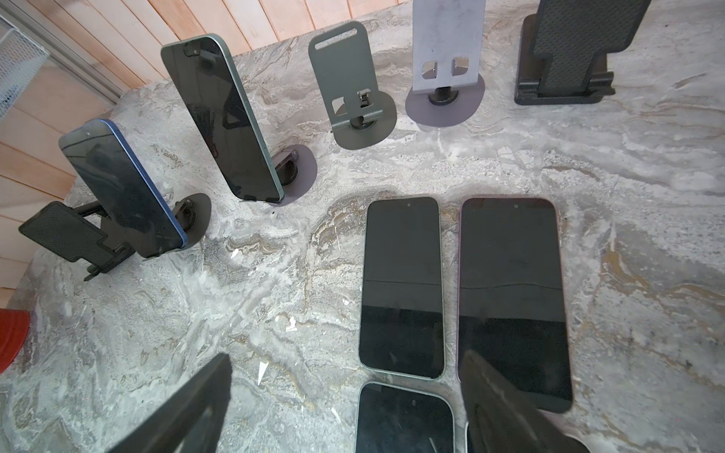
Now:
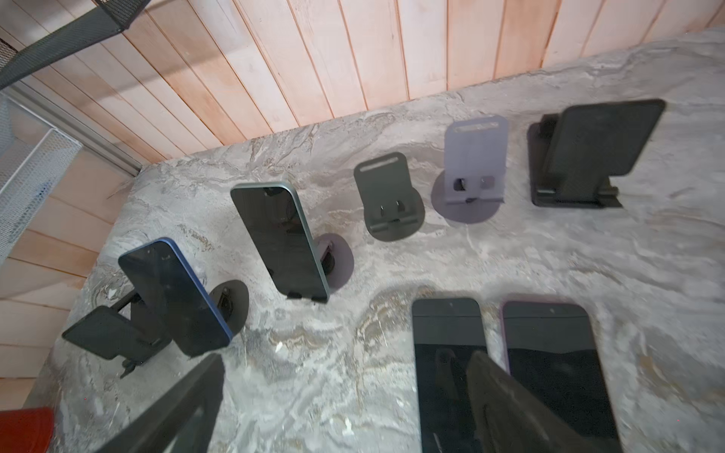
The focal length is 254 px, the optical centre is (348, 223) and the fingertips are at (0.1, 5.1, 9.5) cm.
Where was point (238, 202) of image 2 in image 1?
[171, 73]
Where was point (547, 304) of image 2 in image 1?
[511, 199]
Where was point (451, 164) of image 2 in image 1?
[420, 46]
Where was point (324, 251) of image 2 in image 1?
[285, 158]
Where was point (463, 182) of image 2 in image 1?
[434, 68]
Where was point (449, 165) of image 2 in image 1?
[418, 48]
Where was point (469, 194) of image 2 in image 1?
[440, 82]
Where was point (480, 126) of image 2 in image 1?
out of view
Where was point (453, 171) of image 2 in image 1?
[423, 54]
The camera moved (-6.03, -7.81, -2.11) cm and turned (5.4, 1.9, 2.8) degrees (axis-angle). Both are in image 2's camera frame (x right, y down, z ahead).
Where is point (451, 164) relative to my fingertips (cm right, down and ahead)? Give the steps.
Same point in image 1: (420, 46)
Lens distortion: small
With the camera's turn undone = (420, 46) rotated by (-5.4, -1.9, -2.8) degrees = (400, 78)
Disparity in y = 78 − 164 = -86 px
Pixels from centre = 78 − 223 = -145 px
Depth = (focal length × move down − pixels from centre × move ahead) / disparity = (254 × (-7.81) − (-145) × (-2.11)) / (-86) = (-1983.74 − 305.95) / (-86) = -2289.69 / (-86) = 26.6 cm
Right of the camera ≈ 10.9 cm
Down from the camera ≈ -5.8 cm
Offset = (right, down, depth) − fingertips = (10.9, -5.8, 26.6) − (0.1, 5.1, 9.5) = (10.8, -10.9, 17.1) cm
Would closing now pinch that exact spot? no
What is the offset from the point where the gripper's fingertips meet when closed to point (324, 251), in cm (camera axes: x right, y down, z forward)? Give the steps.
Same point in image 1: (285, 158)
Lens distortion: small, but non-square pixels can throw off triangulation
Depth by eye ≈ 34.2 cm
Right of the camera ≈ -3.2 cm
Down from the camera ≈ 3.6 cm
Offset = (right, down, depth) − fingertips = (-3.2, 3.6, 34.2) − (0.1, 5.1, 9.5) = (-3.3, -1.5, 24.7) cm
Would closing now pinch that exact spot? no
